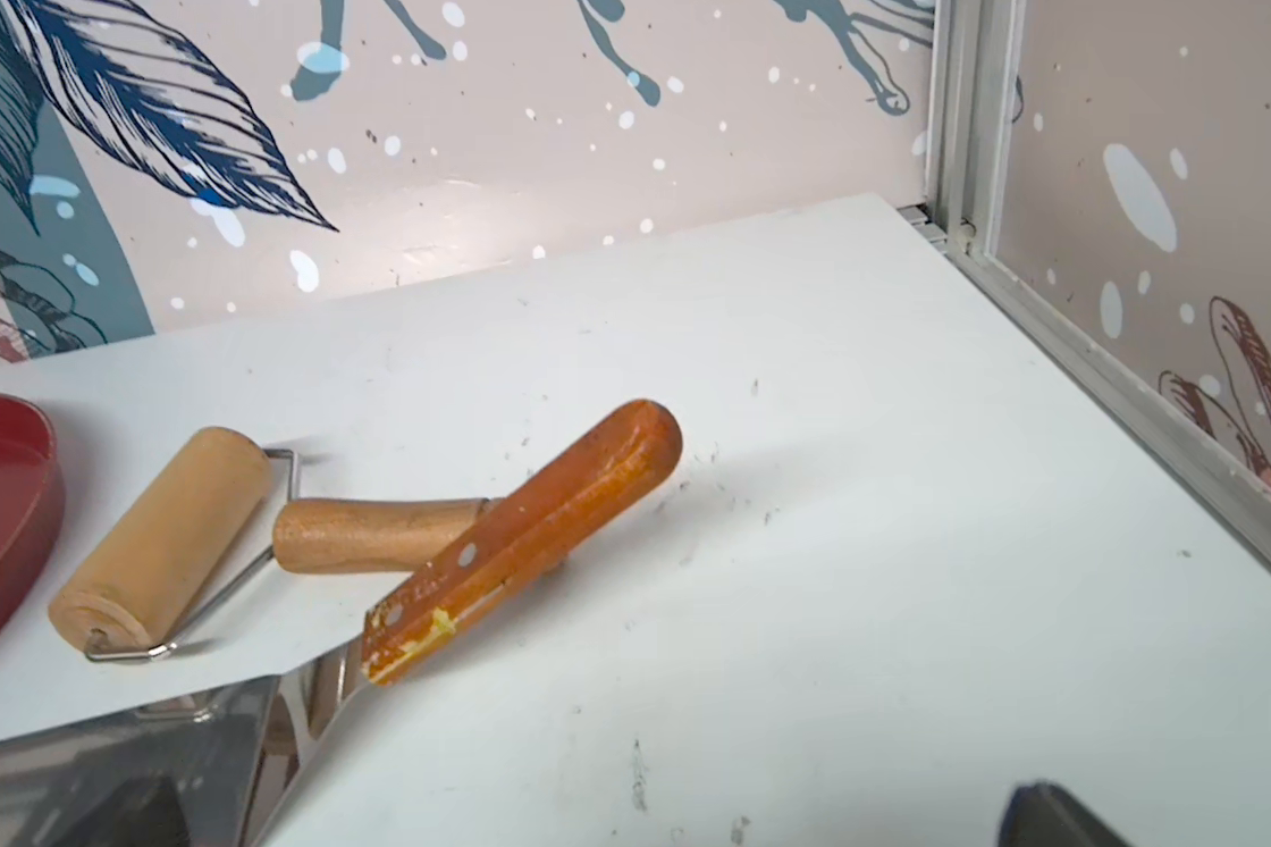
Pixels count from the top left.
Question: Which direction must the wooden rolling pin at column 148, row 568 be moved, horizontally, to be centred in the photograph?
Answer: right

Question: In terms of the image's left and right, which way does the handle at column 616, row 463 go to reach the wooden rolling pin?
Answer: left

Question: Does the width of the handle exceed 0.05 metres? (Y/N)
Answer: N

